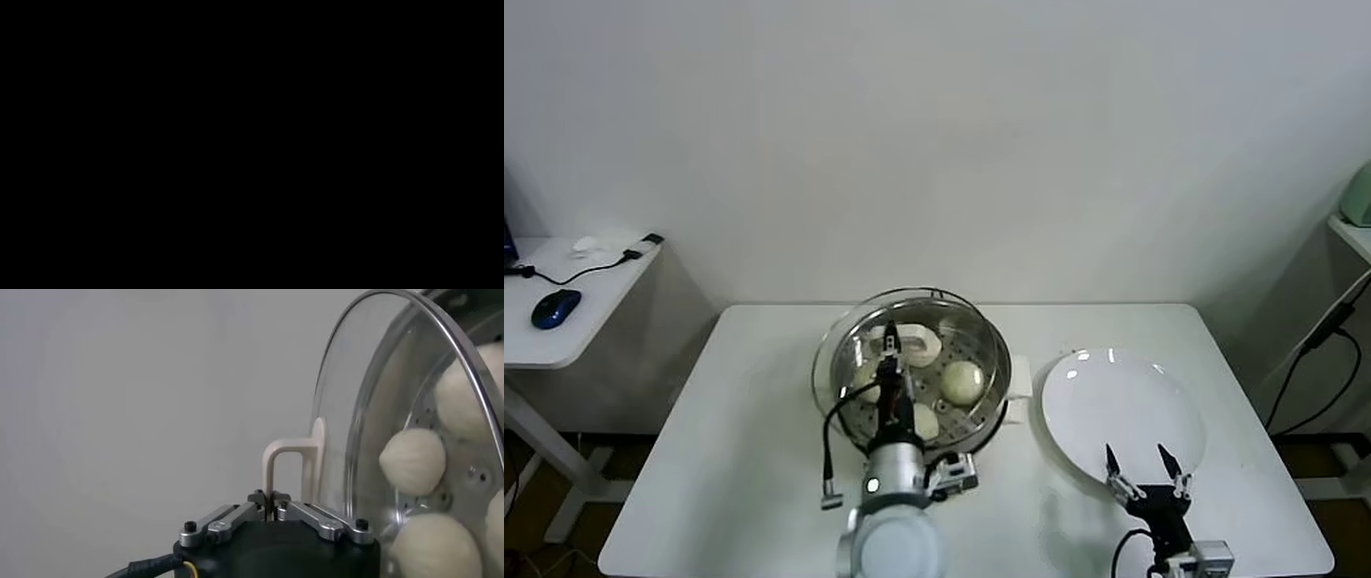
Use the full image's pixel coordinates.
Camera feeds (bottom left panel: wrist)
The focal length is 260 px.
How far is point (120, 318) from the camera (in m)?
0.560
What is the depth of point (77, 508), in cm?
63.6
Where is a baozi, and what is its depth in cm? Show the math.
Position in the image: (413, 460)
Opposite edges: (394, 487), (434, 433)
Apparent size = √((434 - 394)² + (487 - 433)²) = 67 px
Actual size ≈ 7.2 cm
Distance = focal length × actual size / apparent size = 260 × 7.2 / 67 = 27.9 cm
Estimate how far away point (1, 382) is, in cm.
59.1
